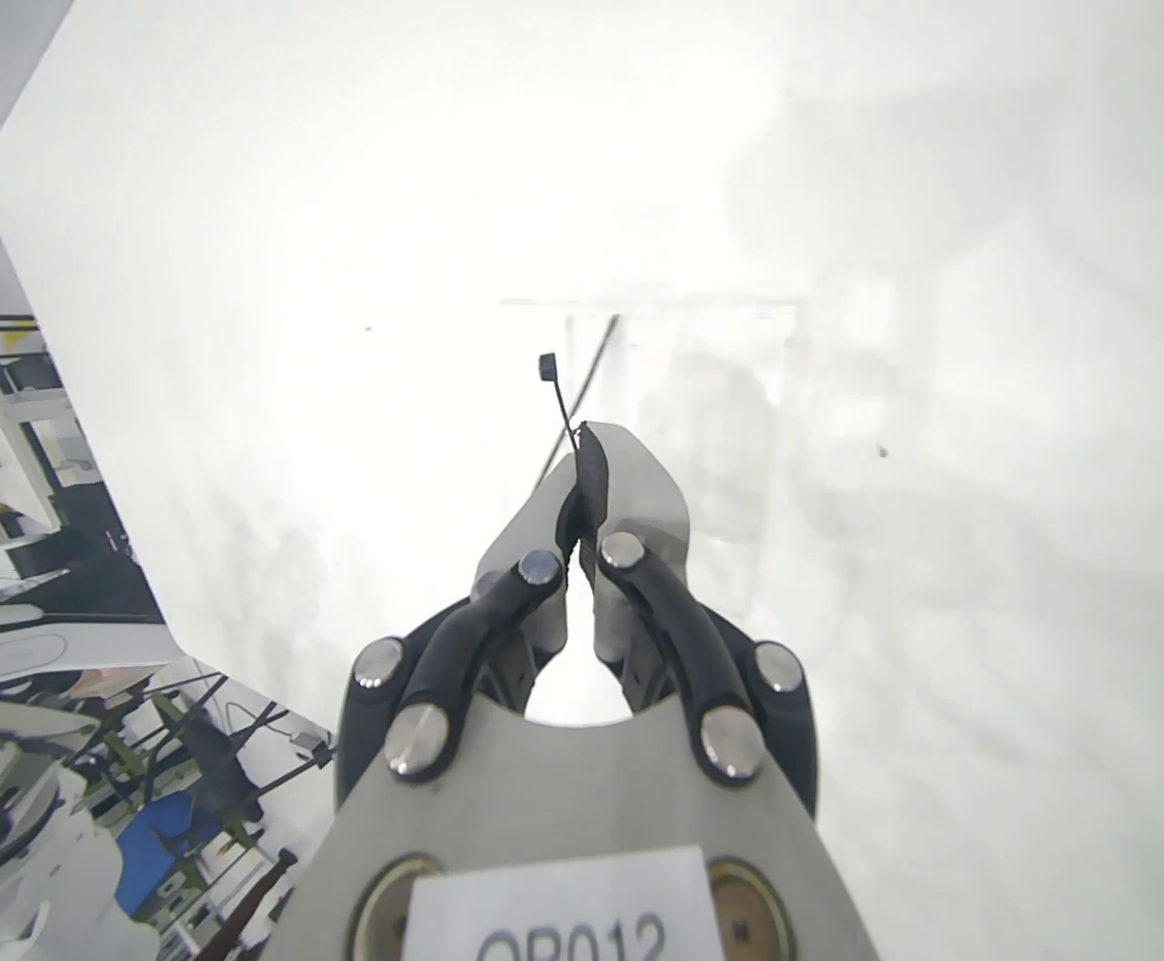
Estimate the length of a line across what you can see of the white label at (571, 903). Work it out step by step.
True span ~ 3.3 cm
Endpoints: (410, 903), (711, 903)
Span in the image = 711 - 410 = 301 px
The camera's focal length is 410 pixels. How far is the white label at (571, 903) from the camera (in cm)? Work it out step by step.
Distance = focal length * true span / span in the image = 410 * 3.3 / 301 = 4.5 cm
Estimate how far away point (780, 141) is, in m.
0.12
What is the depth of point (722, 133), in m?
0.13
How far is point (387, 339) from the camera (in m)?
0.22
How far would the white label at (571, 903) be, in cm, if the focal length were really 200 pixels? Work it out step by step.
Distance = focal length * true span / span in the image = 200 * 3.3 / 301 = 2.2 cm
